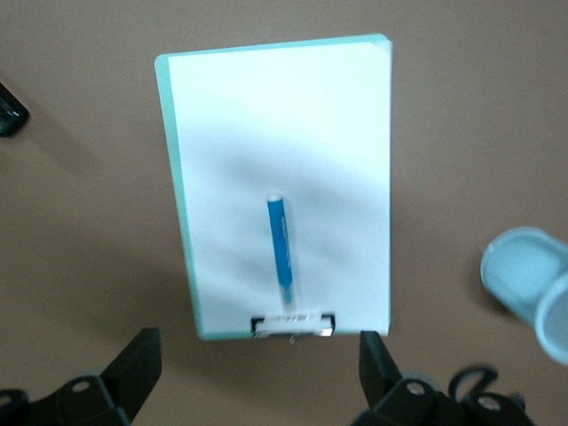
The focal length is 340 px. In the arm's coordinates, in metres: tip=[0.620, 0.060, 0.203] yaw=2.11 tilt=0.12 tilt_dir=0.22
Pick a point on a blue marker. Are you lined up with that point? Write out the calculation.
Blue marker: pixel (275, 203)
Spot straight below the gripper: (280, 229)
Gap right in the image ≈ -0.005 m
Gap up in the image ≈ 0.027 m
Image right, in the arm's axes = (cos(yaw), sin(yaw)) = (cos(2.11), sin(2.11)) = (-0.513, 0.858)
Image up, in the arm's axes = (-sin(yaw), cos(yaw)) = (-0.858, -0.513)
Move = gap right × image right + gap up × image up = -0.005 × (-0.513, 0.858) + 0.027 × (-0.858, -0.513) = (-0.021, -0.018) m
Goal = tip + move = (0.620, 0.060) + (-0.021, -0.018) = (0.599, 0.042) m
Distance to move = √((-0.021)² + (-0.018)²) = 0.028 m
Lined up (within 0.02 m)? 0.028 ≥ 0.02, so no
